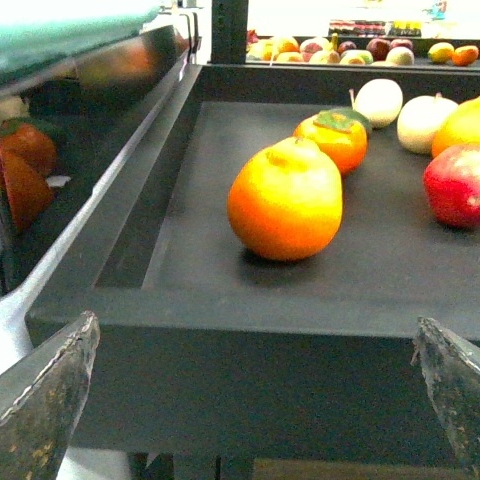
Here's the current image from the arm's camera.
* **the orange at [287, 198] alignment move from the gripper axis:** right by 0.04 m, then down by 0.04 m
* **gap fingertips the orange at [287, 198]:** 0.18 m
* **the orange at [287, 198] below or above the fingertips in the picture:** above
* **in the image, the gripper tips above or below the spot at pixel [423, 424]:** above
